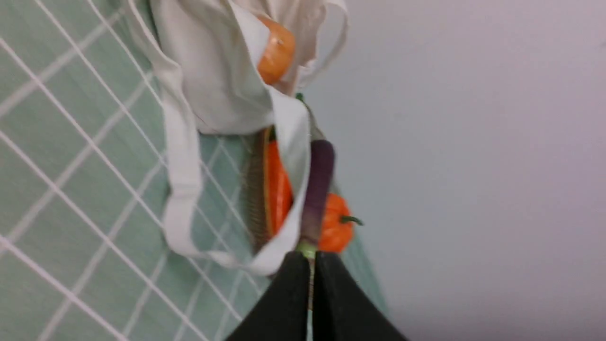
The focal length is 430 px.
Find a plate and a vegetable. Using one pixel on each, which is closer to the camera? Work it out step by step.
Plate: at (255, 189), depth ~ 42.8 cm
Vegetable: at (277, 49), depth ~ 35.1 cm
Depths: 35.1 < 42.8
Closer to the camera: vegetable
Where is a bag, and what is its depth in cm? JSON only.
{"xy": [213, 80], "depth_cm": 31.9}
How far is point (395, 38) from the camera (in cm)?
56.5
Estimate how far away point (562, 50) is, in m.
0.531
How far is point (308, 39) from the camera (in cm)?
39.4
